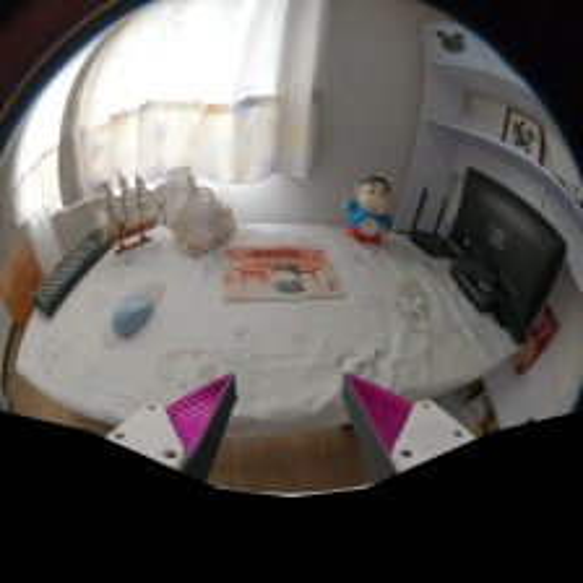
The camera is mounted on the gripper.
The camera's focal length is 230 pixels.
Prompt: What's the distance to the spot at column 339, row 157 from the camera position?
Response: Estimated at 76.1 cm.

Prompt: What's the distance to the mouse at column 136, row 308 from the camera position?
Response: Estimated at 34.3 cm.

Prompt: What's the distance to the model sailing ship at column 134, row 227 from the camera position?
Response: Estimated at 49.5 cm.

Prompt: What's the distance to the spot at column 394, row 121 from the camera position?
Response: Estimated at 65.8 cm.

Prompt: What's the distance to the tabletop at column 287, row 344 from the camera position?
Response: Estimated at 37.7 cm.

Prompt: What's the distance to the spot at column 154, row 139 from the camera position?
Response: Estimated at 55.0 cm.

